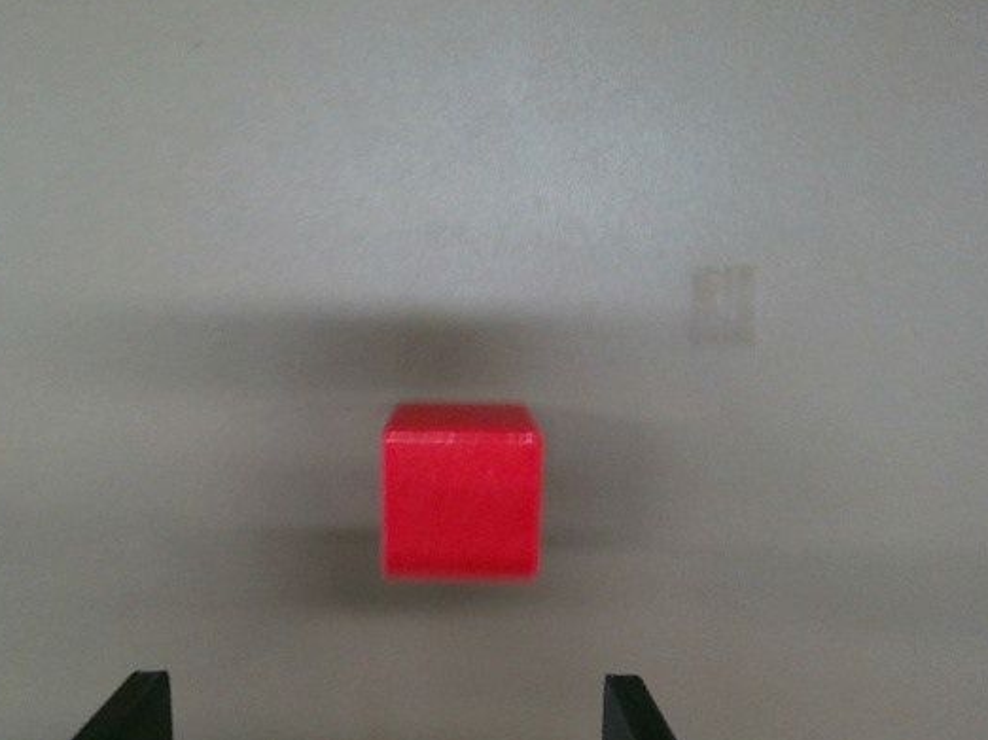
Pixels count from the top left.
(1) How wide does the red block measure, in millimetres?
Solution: around 47 millimeters
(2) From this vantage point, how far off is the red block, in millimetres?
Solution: around 217 millimeters
